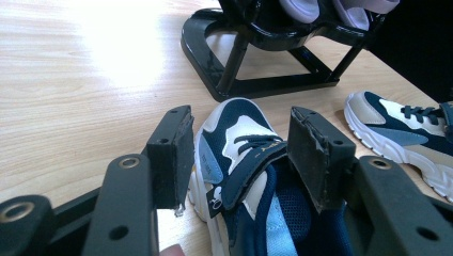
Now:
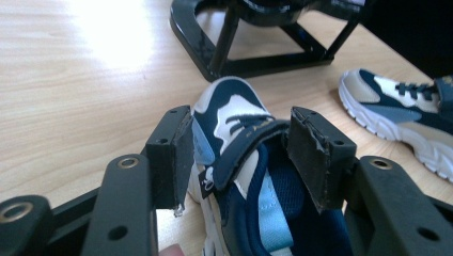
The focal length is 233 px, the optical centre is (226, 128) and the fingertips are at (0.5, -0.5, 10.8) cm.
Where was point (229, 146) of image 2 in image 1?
[238, 166]
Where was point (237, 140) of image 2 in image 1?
[246, 160]
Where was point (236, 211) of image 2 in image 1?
[244, 232]
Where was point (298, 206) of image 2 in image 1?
[305, 228]
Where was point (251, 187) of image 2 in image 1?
[260, 208]
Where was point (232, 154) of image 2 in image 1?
[240, 173]
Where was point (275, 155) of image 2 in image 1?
[282, 176]
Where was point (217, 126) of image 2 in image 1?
[225, 145]
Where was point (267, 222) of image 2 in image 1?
[274, 243]
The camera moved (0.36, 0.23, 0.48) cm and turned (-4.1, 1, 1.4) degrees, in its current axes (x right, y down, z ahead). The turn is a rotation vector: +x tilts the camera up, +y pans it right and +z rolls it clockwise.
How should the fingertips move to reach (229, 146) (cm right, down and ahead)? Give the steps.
In image 1: (238, 166)
Lens distortion: small
Corrected for the turn = (238, 166) rotated by (4.1, -1, -1.4) degrees = (235, 149)
Shift in x = 235 - 229 = 6 px, too small to triangulate
Depth ~ 14.6 cm
Right of the camera = (x - centre x) * depth / focal length = (229 - 226) * 14.6 / 233 = 0.2 cm
Down from the camera = (y - centre y) * depth / focal length = (146 - 128) * 14.6 / 233 = 1.1 cm
From the fingertips = (right, down, depth) - fingertips = (0.2, 1.1, 14.6) - (0.5, -0.5, 10.8) = (-0.3, 1.6, 3.8) cm
Would closing now pinch that exact spot? no
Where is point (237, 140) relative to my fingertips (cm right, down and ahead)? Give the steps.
In image 1: (246, 160)
Lens distortion: small
Corrected for the turn = (246, 160) rotated by (4.1, -1, -1.4) degrees = (242, 143)
Shift in x = 242 - 237 = 5 px, too small to triangulate
Depth ~ 14.7 cm
Right of the camera = (x - centre x) * depth / focal length = (237 - 226) * 14.7 / 233 = 0.7 cm
Down from the camera = (y - centre y) * depth / focal length = (140 - 128) * 14.7 / 233 = 0.8 cm
From the fingertips = (right, down, depth) - fingertips = (0.7, 0.8, 14.7) - (0.5, -0.5, 10.8) = (0.2, 1.3, 3.9) cm
Would closing now pinch that exact spot? no
